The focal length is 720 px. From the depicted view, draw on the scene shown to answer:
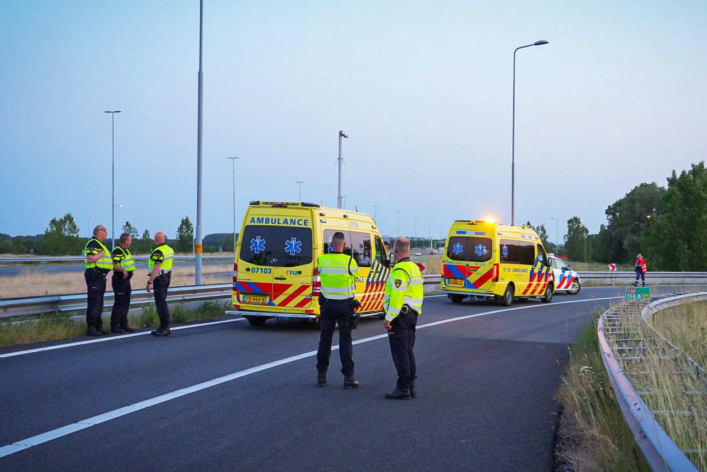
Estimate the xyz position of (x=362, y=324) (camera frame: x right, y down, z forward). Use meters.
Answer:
(0.21, 2.05, 16.66)

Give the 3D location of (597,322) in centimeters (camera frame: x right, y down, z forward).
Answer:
(482, 171, 1400)

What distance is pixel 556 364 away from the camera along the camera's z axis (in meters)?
11.1

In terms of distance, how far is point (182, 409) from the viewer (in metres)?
7.26

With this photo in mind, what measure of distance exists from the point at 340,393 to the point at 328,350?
2.04 ft

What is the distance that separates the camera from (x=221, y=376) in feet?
29.9

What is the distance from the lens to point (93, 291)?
1303cm

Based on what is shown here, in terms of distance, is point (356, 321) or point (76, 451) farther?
point (356, 321)

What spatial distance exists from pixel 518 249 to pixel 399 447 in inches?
741

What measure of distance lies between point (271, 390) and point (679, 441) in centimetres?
494

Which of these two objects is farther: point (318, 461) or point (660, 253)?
point (660, 253)

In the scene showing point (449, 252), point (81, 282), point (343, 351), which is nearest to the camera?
point (343, 351)

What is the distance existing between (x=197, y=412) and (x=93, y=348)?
4958 mm

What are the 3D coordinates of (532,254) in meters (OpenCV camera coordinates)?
(6.25, 0.64, 24.80)

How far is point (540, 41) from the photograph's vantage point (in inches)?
1236

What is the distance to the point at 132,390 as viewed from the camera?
26.8ft

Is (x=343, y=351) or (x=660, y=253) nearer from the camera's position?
(x=343, y=351)

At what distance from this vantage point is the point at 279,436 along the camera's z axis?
246 inches

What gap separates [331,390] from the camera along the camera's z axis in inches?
337

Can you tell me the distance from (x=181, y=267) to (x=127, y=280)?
37464 mm

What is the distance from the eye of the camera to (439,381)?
9.31 metres

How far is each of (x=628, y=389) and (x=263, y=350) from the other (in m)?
7.22

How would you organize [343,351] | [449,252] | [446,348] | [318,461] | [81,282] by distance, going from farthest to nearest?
1. [81,282]
2. [449,252]
3. [446,348]
4. [343,351]
5. [318,461]
